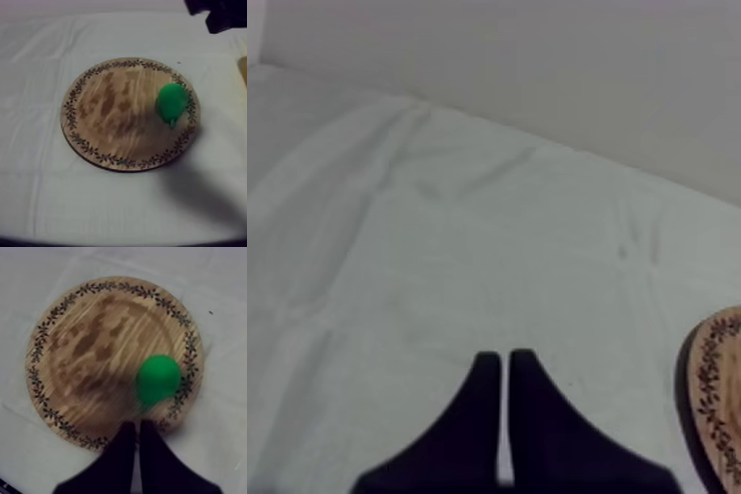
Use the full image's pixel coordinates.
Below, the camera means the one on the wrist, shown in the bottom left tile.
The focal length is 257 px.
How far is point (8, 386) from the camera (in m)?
0.416
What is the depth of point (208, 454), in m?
0.387
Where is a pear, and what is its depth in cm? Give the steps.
Location: (157, 378)
Edge pixels: (135, 391), (178, 366)
Apparent size = √((178 − 135)² + (391 − 366)²) = 50 px
Real size ≈ 7.2 cm
Depth = focal length × real size ÷ apparent size = 257 × 7.2 ÷ 50 = 37.0 cm
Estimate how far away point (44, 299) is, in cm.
44.6
